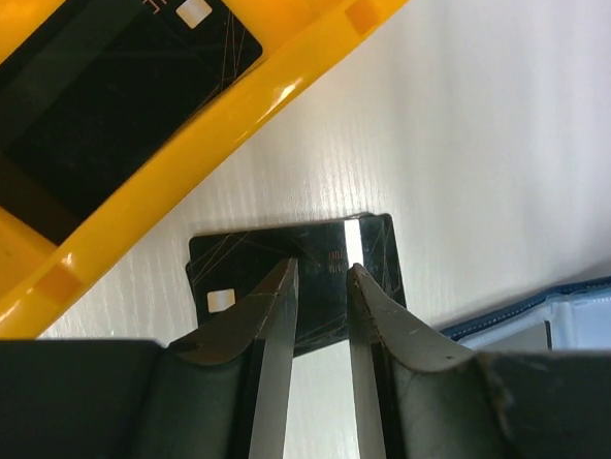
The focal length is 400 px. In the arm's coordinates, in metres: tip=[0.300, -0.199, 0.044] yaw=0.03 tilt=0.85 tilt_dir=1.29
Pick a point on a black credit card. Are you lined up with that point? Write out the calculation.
Black credit card: at (138, 50)
Where the gripper would land, going straight down: (300, 262)
Gap right in the picture ≈ -0.061 m
Gap up in the picture ≈ 0.082 m
Picture right, in the arm's axes = (cos(yaw), sin(yaw)) = (cos(0.03), sin(0.03)) = (1.000, 0.030)
Picture up, in the arm's axes = (-sin(yaw), cos(yaw)) = (-0.030, 1.000)
Move = gap right · picture right + gap up · picture up = -0.061 · (1.000, 0.030) + 0.082 · (-0.030, 1.000) = (-0.063, 0.080) m
Target = tip + move = (0.300, -0.199) + (-0.063, 0.080) = (0.237, -0.119) m
Length of the move = √((-0.063)² + 0.080²) = 0.102 m
Lined up (within 0.02 m)? 0.102 ≥ 0.02, so no
